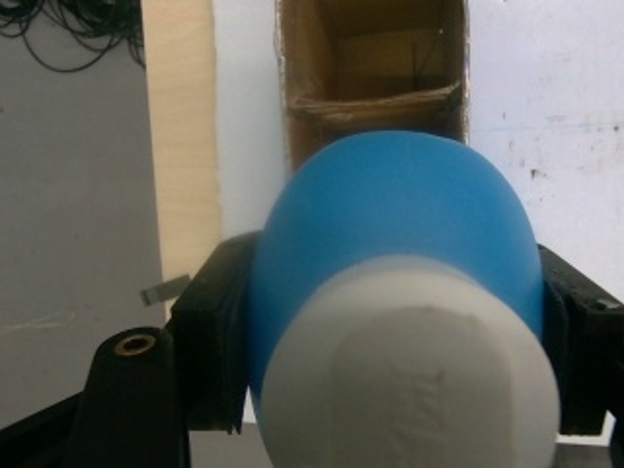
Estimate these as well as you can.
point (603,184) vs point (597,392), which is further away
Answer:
Point (603,184)
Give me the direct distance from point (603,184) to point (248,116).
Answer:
13.0 inches
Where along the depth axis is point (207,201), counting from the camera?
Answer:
17.6 inches
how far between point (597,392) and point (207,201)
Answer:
16.2 inches
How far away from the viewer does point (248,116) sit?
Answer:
16.5 inches
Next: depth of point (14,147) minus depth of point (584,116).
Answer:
33.2 inches
